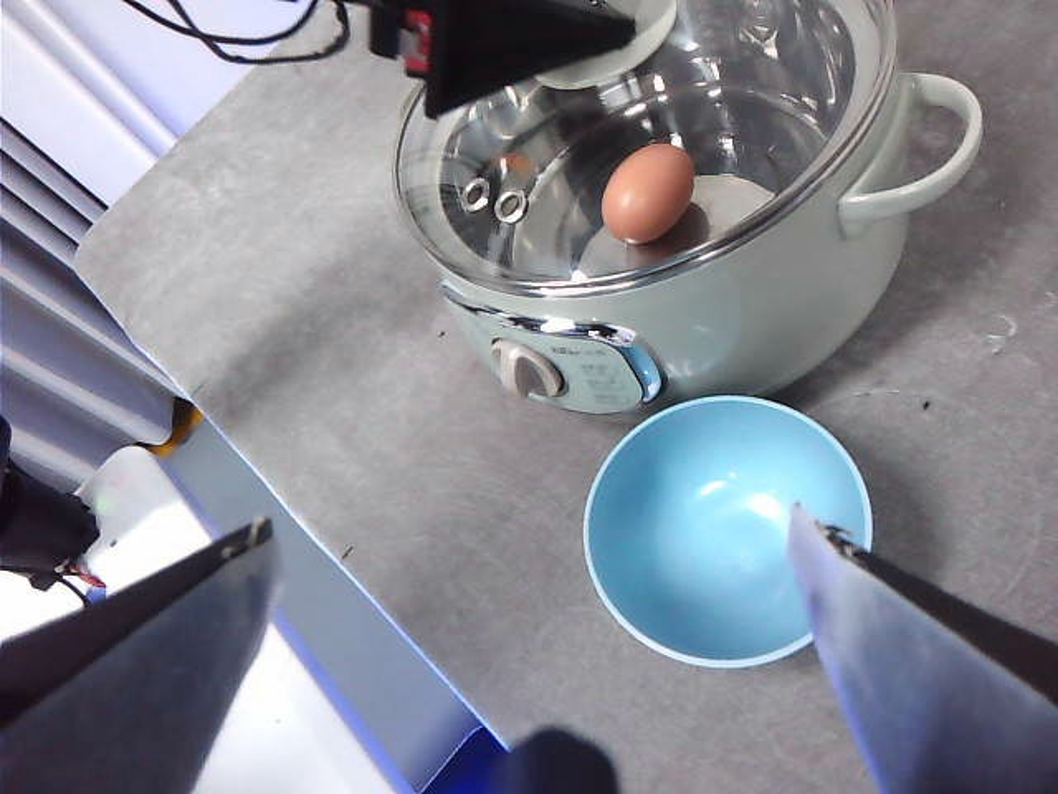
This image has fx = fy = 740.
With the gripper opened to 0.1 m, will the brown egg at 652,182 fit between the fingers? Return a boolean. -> True
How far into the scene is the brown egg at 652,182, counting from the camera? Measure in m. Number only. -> 0.387
